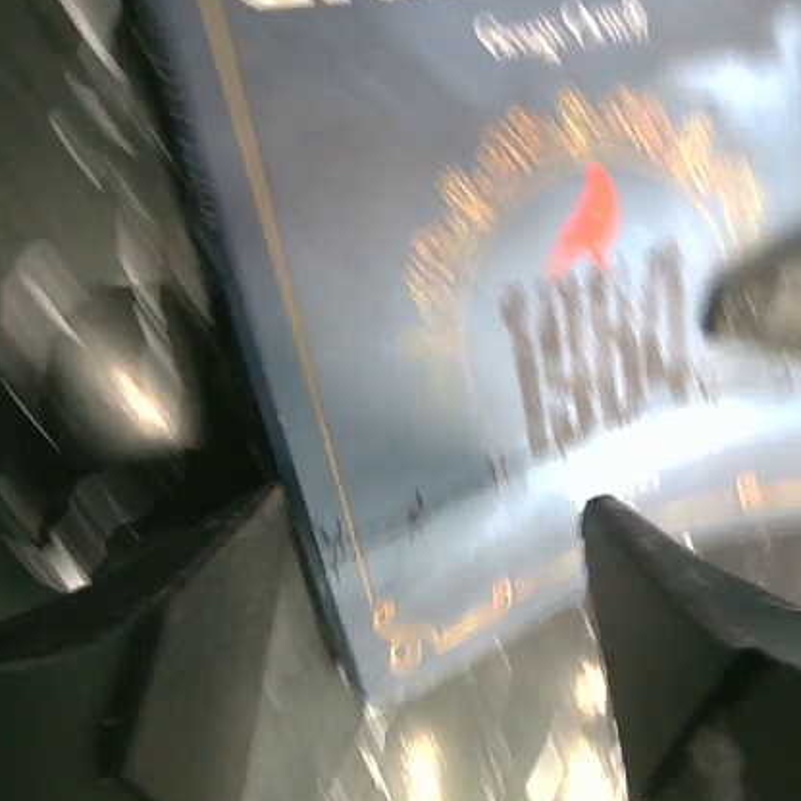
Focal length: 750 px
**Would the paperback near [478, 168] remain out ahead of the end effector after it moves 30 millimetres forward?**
yes

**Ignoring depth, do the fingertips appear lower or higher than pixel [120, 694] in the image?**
higher

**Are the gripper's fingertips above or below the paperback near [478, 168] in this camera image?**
below

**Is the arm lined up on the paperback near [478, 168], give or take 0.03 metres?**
no

